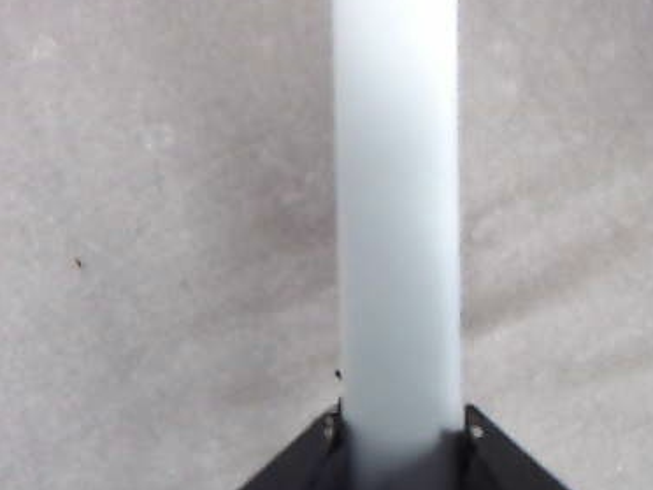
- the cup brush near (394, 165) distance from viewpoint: 11 centimetres
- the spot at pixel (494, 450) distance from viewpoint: 11 centimetres
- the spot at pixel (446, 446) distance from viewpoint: 11 centimetres
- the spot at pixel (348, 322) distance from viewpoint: 11 centimetres
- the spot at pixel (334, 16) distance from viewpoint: 11 centimetres
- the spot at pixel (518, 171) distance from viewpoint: 36 centimetres
